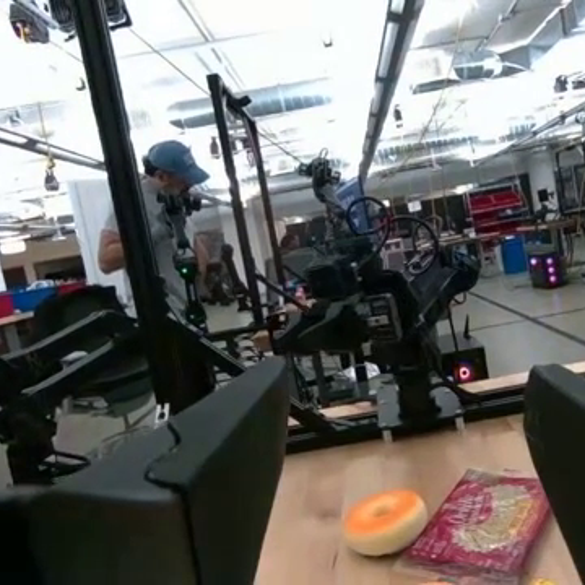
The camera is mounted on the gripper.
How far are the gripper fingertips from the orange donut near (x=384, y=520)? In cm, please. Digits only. 43.5
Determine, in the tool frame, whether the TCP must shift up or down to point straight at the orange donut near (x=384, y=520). down
